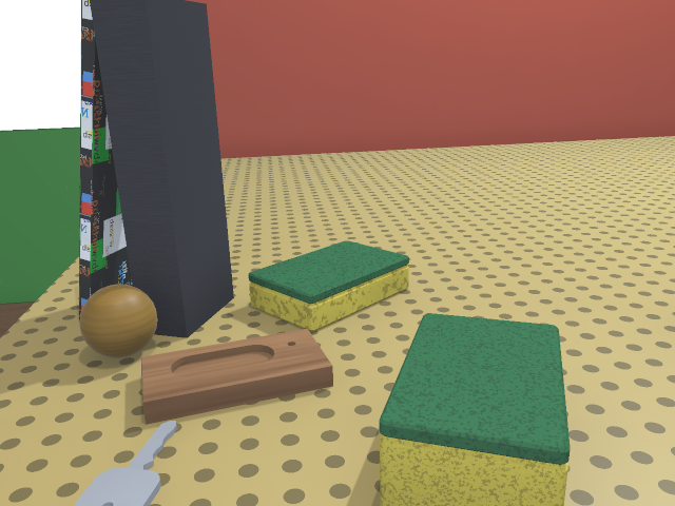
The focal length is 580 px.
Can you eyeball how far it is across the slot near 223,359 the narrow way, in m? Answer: 0.022
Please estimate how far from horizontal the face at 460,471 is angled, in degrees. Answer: 90
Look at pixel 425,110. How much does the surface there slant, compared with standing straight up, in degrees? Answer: 0
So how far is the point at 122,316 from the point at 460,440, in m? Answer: 0.193
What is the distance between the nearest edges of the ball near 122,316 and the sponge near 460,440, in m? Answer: 0.146
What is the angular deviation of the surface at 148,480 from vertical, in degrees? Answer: 90
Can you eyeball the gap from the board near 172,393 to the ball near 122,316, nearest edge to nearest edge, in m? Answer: 0.014
